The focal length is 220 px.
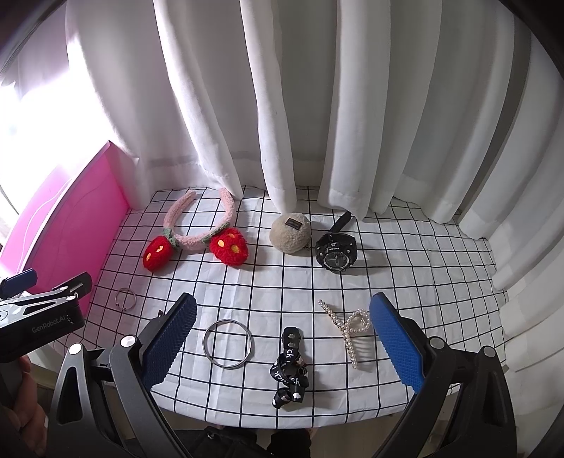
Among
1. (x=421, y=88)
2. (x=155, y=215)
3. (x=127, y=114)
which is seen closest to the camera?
(x=421, y=88)

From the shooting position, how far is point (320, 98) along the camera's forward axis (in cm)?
31.4

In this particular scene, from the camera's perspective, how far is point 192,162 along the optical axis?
429mm

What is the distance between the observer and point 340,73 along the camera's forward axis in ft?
0.694

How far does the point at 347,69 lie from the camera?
0.660 ft

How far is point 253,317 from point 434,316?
1.003 ft

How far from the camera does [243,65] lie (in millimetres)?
245

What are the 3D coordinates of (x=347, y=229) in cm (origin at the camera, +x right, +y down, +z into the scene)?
(12.3, -2.1, 40.1)

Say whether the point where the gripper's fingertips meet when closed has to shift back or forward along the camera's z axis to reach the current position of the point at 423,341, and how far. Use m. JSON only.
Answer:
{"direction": "back", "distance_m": 0.064}

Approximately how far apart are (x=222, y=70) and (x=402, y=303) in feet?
1.571

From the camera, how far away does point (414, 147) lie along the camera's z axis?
34.2 cm

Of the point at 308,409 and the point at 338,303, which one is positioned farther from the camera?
the point at 338,303

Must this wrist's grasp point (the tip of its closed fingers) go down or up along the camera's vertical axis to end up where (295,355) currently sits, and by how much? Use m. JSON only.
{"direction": "down", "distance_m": 0.117}

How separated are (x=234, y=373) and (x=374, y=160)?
0.378m

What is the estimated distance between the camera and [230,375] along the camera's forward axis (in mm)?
250

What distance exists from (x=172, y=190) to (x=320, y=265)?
0.392m

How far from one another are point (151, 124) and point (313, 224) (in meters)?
0.404

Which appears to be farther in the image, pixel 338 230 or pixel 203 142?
pixel 338 230

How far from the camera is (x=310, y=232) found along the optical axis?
365mm

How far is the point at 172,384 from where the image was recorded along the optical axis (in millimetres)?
231

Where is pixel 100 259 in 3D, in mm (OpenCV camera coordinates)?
(-382, 40, 338)

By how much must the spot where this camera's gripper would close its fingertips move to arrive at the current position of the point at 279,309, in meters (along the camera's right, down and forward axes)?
(-0.005, 0.066, 0.182)

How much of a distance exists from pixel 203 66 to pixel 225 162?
0.182 meters

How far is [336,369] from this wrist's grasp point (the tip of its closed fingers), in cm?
20.4

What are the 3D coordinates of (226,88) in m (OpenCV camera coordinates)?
(-0.091, -0.250, 0.285)

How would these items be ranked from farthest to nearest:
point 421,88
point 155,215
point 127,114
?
1. point 155,215
2. point 127,114
3. point 421,88

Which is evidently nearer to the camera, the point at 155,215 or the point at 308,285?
the point at 308,285
